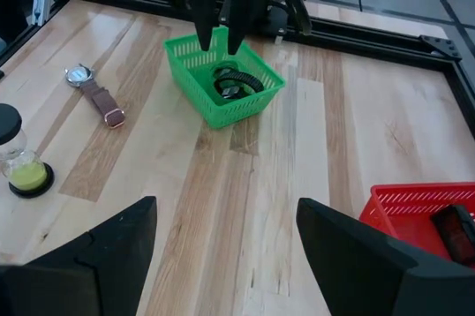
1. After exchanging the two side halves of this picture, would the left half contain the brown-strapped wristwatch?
no
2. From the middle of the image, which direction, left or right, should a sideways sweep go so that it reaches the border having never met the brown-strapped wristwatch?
right
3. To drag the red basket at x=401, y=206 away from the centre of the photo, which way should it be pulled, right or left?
right
